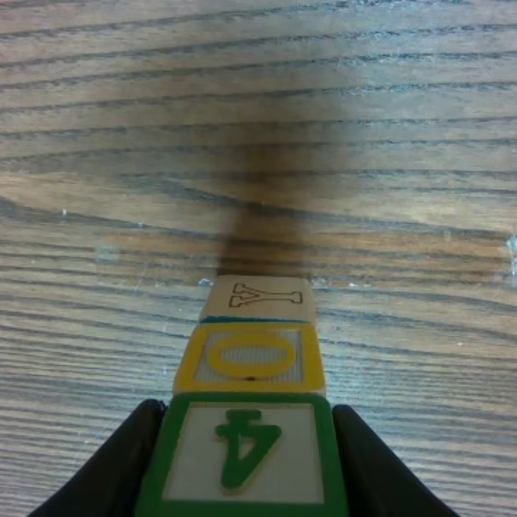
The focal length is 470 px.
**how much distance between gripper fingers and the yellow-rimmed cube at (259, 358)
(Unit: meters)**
The yellow-rimmed cube at (259, 358) is 0.014 meters away.

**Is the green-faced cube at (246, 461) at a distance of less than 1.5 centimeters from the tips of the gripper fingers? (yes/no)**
No.

